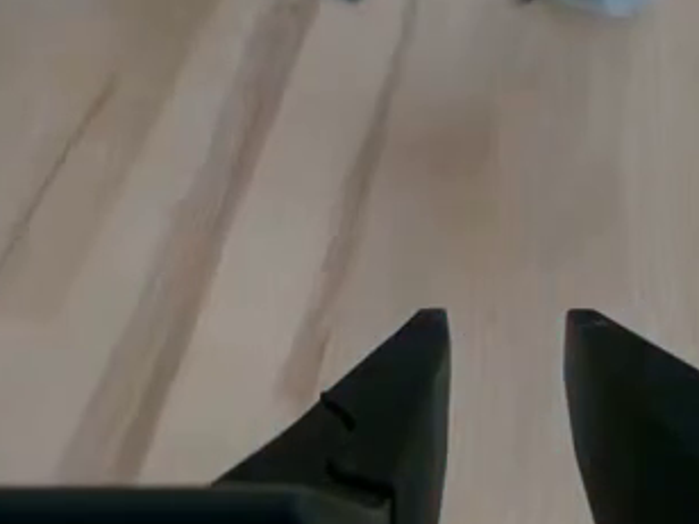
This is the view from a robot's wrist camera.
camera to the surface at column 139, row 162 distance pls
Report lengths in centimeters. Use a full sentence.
The surface at column 139, row 162 has a depth from the camera of 29.7 centimeters.
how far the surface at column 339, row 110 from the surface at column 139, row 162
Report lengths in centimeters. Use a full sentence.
The real-world distance between the surface at column 339, row 110 and the surface at column 139, row 162 is approximately 8.6 centimeters.
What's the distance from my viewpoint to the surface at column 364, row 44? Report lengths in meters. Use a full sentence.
The surface at column 364, row 44 is at a depth of 0.342 meters.
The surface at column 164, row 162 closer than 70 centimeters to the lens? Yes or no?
yes
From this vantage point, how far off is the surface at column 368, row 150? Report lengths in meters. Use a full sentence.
Along the camera's viewing axis, the surface at column 368, row 150 is 0.312 meters out.
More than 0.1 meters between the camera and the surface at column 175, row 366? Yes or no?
yes
